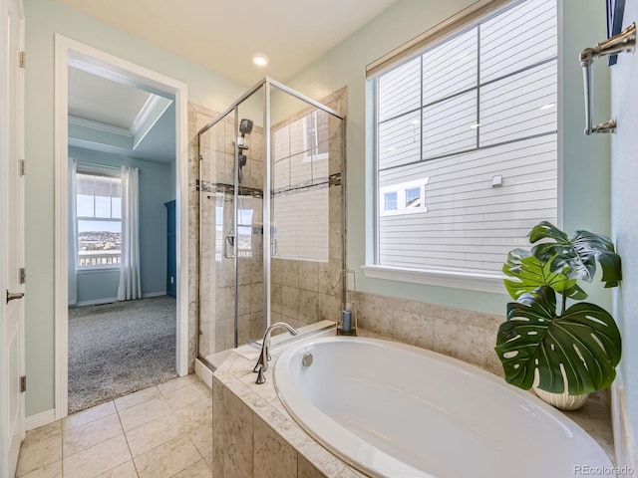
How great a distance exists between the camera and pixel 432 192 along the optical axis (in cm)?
178

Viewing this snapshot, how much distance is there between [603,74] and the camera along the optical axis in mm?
1115

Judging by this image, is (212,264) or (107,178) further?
(107,178)

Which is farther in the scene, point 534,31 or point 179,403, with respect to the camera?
point 179,403

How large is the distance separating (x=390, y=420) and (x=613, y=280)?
1.28 metres

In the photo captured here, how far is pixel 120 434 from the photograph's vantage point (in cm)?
166

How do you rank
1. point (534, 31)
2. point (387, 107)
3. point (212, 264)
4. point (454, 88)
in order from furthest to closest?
point (212, 264) → point (387, 107) → point (454, 88) → point (534, 31)

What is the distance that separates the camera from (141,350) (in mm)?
2834

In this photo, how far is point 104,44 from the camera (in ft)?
6.59

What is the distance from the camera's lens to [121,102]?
11.9 feet

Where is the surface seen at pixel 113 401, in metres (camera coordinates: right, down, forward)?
(-1.48, 1.17, 1.98)

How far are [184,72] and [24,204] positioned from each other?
158 centimetres

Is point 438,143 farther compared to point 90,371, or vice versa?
point 90,371

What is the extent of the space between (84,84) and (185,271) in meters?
2.73

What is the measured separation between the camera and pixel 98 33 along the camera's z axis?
1.98 meters

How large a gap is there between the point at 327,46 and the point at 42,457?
3257 millimetres

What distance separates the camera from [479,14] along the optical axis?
148 centimetres

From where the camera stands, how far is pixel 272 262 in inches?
76.9

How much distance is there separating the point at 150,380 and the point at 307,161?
2222mm

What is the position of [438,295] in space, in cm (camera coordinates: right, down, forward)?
(70, 33, 163)

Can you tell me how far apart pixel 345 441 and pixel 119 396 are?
78.7 inches

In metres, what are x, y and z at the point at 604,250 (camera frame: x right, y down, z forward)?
(0.83, 0.03, 0.80)

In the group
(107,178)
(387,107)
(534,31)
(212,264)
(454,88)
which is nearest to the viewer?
(534,31)
